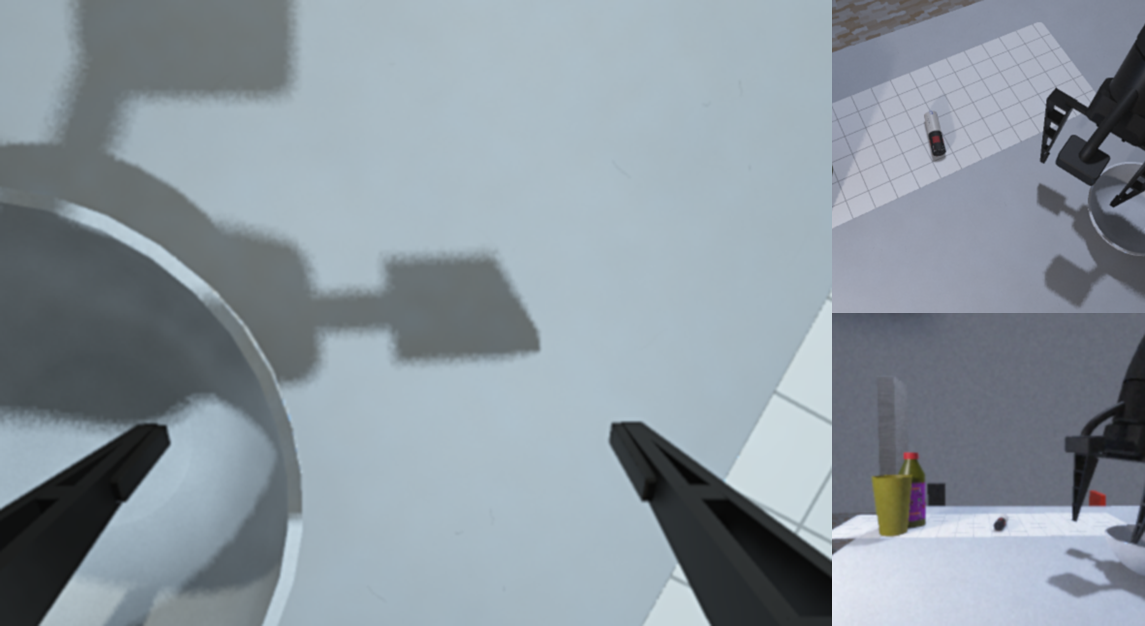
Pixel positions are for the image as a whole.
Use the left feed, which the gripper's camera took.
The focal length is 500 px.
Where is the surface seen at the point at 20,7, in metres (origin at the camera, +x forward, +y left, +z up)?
(0.142, 0.113, 0.087)

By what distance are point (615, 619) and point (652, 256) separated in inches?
4.66

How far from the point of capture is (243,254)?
150 mm

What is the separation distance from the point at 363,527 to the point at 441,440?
0.121 feet

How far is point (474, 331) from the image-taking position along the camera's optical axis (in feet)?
0.509

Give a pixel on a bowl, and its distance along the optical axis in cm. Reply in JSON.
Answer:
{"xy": [118, 368], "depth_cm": 14.7}

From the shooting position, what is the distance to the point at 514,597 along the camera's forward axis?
162mm

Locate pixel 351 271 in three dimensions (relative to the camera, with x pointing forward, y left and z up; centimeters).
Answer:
(15.2, 2.0, 1.2)

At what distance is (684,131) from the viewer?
0.506ft

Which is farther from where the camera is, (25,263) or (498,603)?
(498,603)

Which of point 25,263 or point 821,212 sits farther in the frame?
point 821,212

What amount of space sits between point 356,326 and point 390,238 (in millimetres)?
29

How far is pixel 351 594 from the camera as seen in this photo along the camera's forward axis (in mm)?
159

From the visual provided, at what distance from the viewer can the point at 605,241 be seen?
155 millimetres

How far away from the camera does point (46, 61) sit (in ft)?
0.471

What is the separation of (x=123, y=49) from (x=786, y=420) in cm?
23.2

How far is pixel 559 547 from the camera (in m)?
0.162
